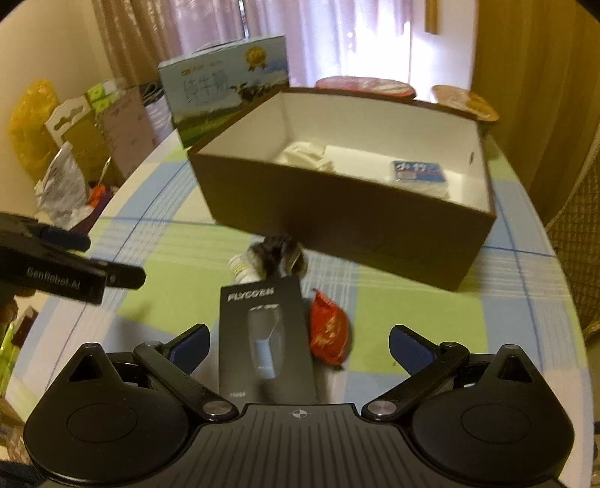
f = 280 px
[request] Depth to the spot at column 387, row 261, please.
[reply] 29.6 centimeters.
[request] Depth of the spot at column 467, row 109 from the viewer?
[reply] 39.5 centimeters.
[request] Give an estimate of the distance between the spot at column 330, row 68 and the spot at column 517, row 355.
[reply] 151.5 centimeters.
[request] Camera distance of the spot at column 274, row 314?
[reply] 23.9 centimeters.
[request] So how far away from us is the spot at column 517, row 355 in this picture?
[reply] 6.7 centimeters.
[request] Which is nearer to the camera, would you say: the spot at column 330, row 68 or the spot at column 522, row 390?
[reply] The spot at column 522, row 390.
